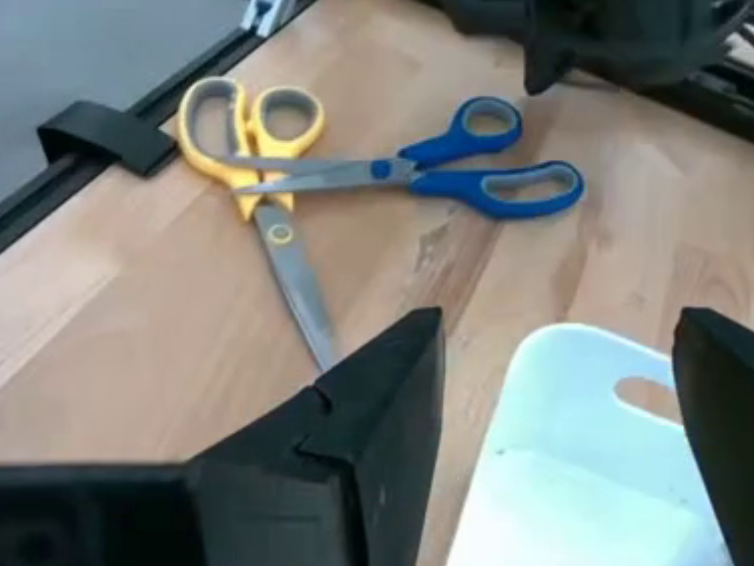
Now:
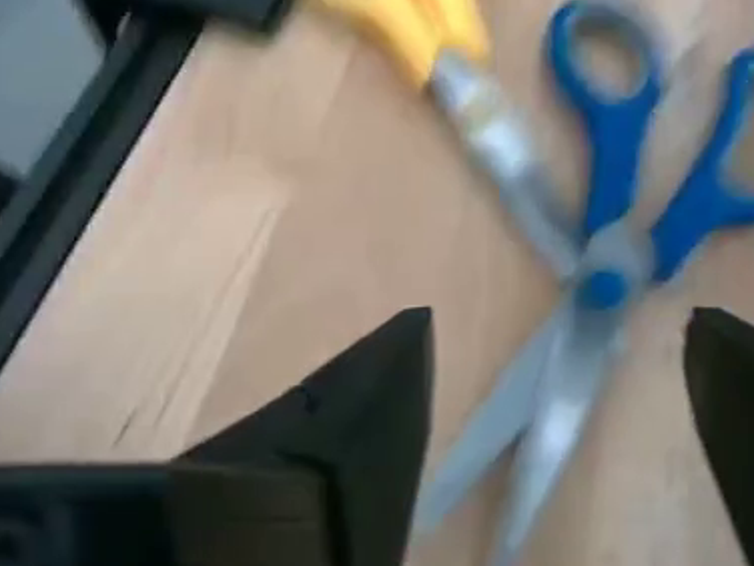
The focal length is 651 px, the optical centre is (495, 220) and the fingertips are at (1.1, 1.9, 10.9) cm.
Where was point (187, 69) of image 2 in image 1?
[89, 187]
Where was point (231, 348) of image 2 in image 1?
[43, 351]
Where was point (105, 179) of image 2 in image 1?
[8, 241]
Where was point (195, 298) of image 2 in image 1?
[33, 317]
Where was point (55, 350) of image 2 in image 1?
out of view
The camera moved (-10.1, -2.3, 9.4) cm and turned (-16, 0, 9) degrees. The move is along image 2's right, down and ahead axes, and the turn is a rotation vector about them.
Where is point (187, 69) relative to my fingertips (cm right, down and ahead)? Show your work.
Same point in image 1: (89, 187)
Lens distortion: small
With the camera's turn undone = (89, 187) rotated by (16, 0, -9) degrees = (58, 67)
Shift in x = 58 − 187 = -129 px
Pixels from centre = 58 − 495 = -437 px
Depth = (focal length × move right − pixels from centre × move ahead) / shift = (651 × (-10.1) − (-437) × 9.4) / (-129) = (-6575.1 − (-4107.8)) / (-129) = -2467.3 / (-129) = 19.1 cm
Right of the camera = (x − centre x) × depth / focal length = (187 − 495) × 19.1 / 651 = -9.0 cm
Down from the camera = (y − centre y) × depth / focal length = (69 − 220) × 19.1 / 651 = -4.4 cm
From the fingertips = (right, down, depth) − fingertips = (-9.0, -4.4, 19.1) − (1.1, 1.9, 10.9) = (-10.1, -6.3, 8.2) cm
Between the fingers? no
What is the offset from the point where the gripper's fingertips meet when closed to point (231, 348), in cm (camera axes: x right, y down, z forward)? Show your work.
Same point in image 1: (43, 351)
Lens distortion: small
With the camera's turn undone = (43, 351) rotated by (16, 0, -9) degrees = (68, 235)
Shift in x = 68 − 231 = -163 px
Pixels from centre = 68 − 495 = -427 px
Depth = (focal length × move right − pixels from centre × move ahead) / shift = (651 × (-10.1) − (-427) × 9.4) / (-163) = (-6575.1 − (-4013.8)) / (-163) = -2561.3 / (-163) = 15.7 cm
Right of the camera = (x − centre x) × depth / focal length = (231 − 495) × 15.7 / 651 = -6.4 cm
Down from the camera = (y − centre y) × depth / focal length = (348 − 220) × 15.7 / 651 = 3.1 cm
From the fingertips = (right, down, depth) − fingertips = (-6.4, 3.1, 15.7) − (1.1, 1.9, 10.9) = (-7.5, 1.2, 4.8) cm
Between the fingers? no
